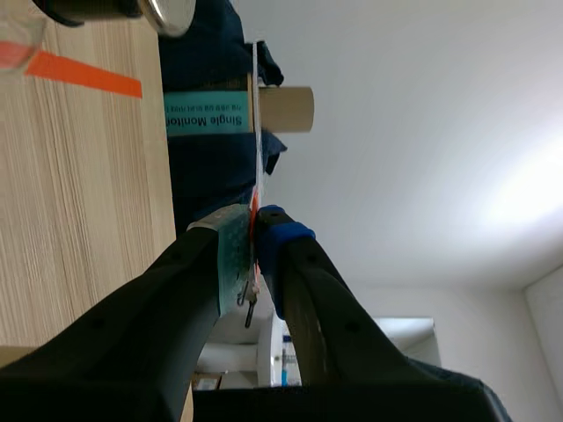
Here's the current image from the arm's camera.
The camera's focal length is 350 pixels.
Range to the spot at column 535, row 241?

172.6 cm.

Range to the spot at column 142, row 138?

39.9 cm.

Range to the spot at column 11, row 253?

22.3 cm.

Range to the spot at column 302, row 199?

153.3 cm.

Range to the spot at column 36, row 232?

24.3 cm.

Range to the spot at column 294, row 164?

133.0 cm.

